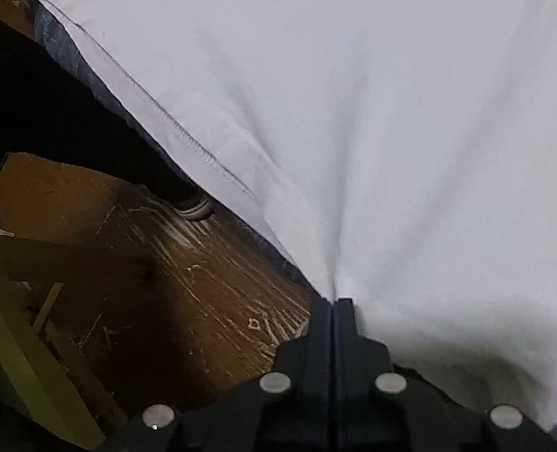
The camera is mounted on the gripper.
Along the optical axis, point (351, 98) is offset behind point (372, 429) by 2.3 in.
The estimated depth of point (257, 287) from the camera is 29.2 in.
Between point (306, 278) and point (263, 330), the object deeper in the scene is point (263, 330).
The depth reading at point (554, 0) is 4.5 in.
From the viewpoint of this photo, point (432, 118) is 4.7 in away.
